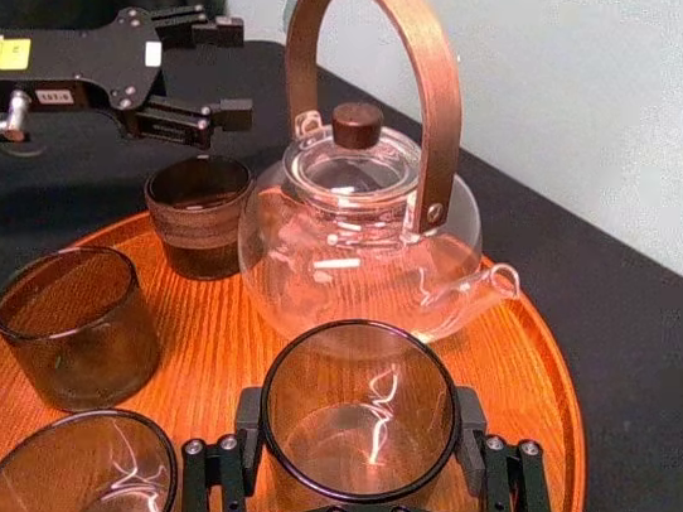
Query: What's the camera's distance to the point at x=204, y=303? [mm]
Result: 314 millimeters or so.
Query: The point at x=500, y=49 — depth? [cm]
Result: Close to 41.7 centimeters.
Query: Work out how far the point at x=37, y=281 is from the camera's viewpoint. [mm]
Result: Around 254 millimeters.
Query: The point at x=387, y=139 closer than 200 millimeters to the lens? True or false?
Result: false
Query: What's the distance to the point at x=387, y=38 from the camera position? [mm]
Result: Estimated at 544 millimeters.
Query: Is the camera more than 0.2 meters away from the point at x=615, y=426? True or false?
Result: true
